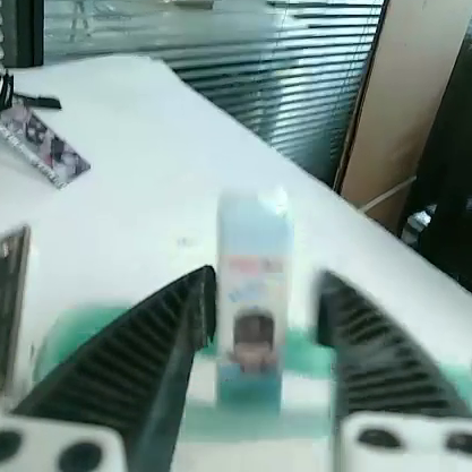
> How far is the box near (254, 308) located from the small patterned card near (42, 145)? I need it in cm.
41.2cm.
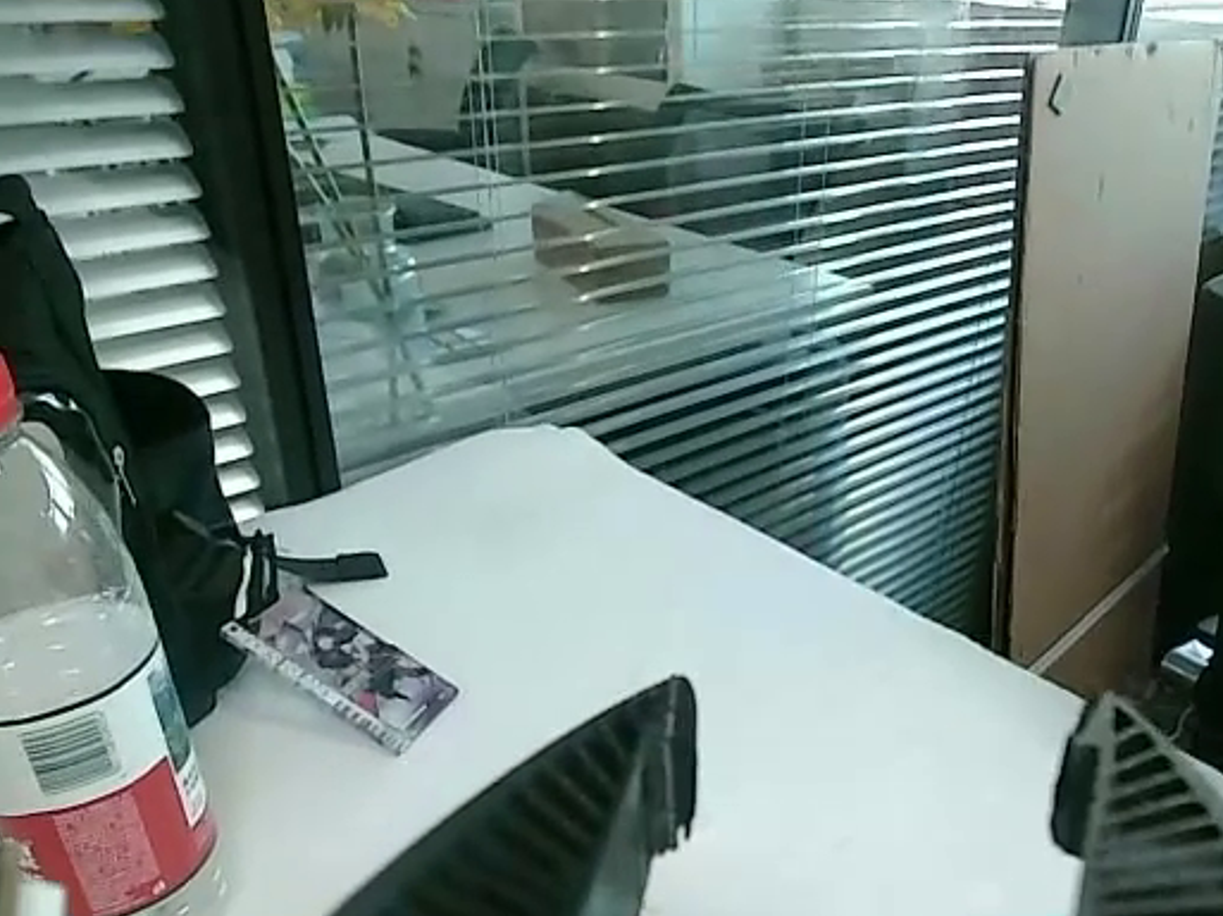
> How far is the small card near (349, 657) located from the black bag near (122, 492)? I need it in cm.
12.4cm.
